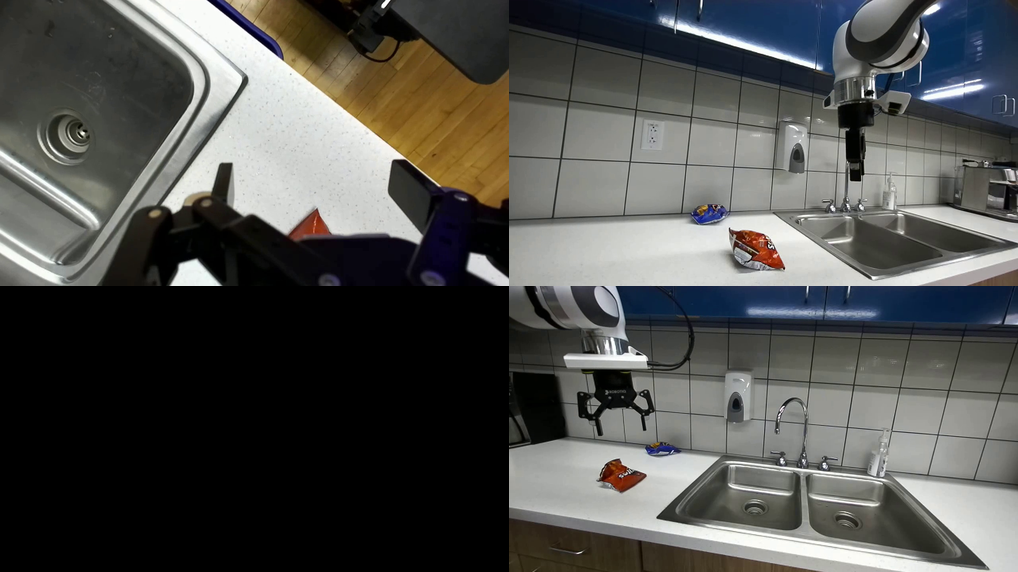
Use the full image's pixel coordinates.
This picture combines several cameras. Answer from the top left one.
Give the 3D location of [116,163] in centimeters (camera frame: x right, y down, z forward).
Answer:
(-27.6, 4.7, 57.0)

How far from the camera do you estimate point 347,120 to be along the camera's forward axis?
38.6 cm

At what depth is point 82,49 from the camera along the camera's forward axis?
1.689ft

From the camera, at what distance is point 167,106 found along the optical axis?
20.74 inches

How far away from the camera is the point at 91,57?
51.7 cm

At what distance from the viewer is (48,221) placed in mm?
544

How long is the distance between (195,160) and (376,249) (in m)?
0.354

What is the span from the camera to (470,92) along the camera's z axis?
121.3 cm

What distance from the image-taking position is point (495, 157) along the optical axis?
127.4cm

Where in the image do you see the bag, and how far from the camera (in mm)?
(312, 228), 410 mm

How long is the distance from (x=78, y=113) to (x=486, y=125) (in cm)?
149.1

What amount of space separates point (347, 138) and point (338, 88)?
877mm

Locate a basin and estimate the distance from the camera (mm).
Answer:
[131,91], 528 mm

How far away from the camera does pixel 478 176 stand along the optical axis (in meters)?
1.299

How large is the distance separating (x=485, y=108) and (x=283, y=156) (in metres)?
1.247

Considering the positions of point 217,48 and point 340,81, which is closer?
point 217,48

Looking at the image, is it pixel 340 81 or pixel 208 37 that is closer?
pixel 208 37

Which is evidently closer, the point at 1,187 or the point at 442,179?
the point at 1,187

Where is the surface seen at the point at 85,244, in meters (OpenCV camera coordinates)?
(-0.308, 0.188, 0.521)
